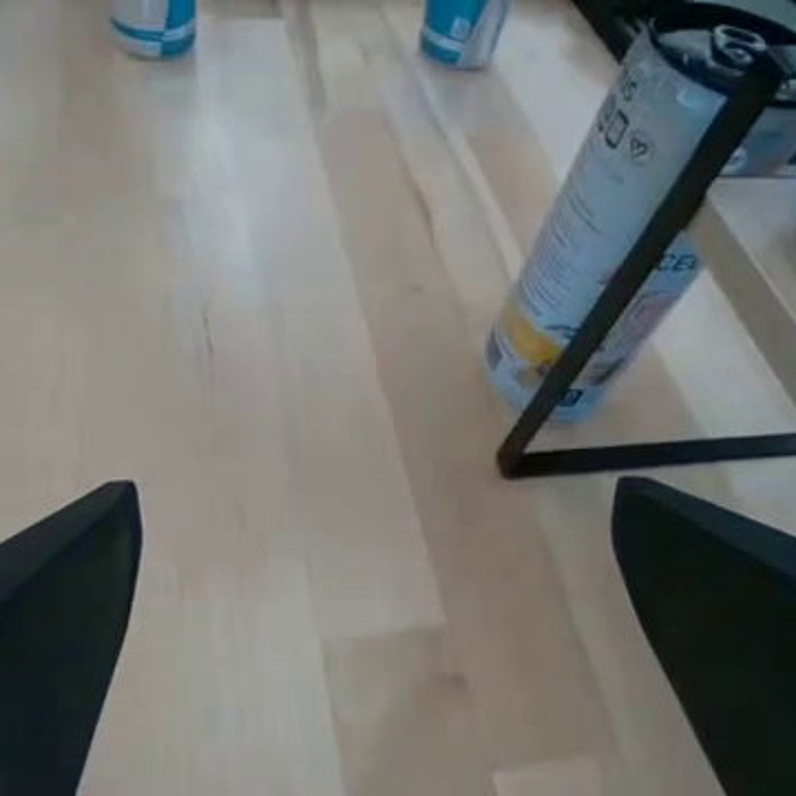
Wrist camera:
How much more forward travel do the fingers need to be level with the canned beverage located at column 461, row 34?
41.8 cm
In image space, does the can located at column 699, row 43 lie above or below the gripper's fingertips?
Above
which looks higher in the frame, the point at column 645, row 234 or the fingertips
The point at column 645, row 234
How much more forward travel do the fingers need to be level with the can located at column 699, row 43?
13.1 cm
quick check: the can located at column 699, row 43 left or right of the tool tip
Right
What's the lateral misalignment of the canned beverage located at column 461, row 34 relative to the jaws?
9.0 cm right
